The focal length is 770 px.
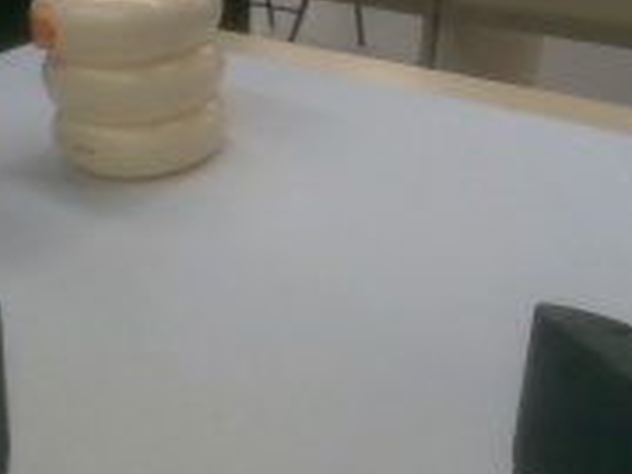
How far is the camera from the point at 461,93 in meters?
0.586

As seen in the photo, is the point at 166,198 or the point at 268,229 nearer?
the point at 268,229

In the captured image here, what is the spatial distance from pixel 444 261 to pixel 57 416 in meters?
0.184

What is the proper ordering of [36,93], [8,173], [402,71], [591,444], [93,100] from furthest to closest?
[402,71] > [36,93] > [8,173] > [93,100] > [591,444]

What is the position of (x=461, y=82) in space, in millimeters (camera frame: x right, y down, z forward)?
(106, -115, 608)

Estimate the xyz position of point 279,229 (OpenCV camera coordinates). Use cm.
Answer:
(-1.9, -0.3, 37.9)

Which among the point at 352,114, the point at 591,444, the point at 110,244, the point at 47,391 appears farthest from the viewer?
the point at 352,114

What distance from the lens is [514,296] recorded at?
33.4cm

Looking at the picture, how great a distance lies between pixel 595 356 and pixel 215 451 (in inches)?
7.37

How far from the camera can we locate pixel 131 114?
1.302 feet

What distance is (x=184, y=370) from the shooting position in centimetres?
28.6

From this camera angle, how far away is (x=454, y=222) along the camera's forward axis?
1.262 feet

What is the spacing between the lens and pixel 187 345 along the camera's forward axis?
0.300 meters

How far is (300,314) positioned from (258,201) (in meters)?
0.100

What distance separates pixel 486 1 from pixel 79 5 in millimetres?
1553

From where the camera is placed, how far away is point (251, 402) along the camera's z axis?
27.3 cm

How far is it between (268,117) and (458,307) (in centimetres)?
22.2

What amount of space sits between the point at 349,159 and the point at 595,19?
4.690 feet

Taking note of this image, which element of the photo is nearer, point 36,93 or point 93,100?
point 93,100

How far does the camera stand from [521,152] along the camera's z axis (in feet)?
1.488

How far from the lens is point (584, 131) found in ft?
1.570

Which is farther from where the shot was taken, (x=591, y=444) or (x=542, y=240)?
(x=542, y=240)

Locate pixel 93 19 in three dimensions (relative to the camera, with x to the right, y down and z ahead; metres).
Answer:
(-0.111, -0.108, 0.374)
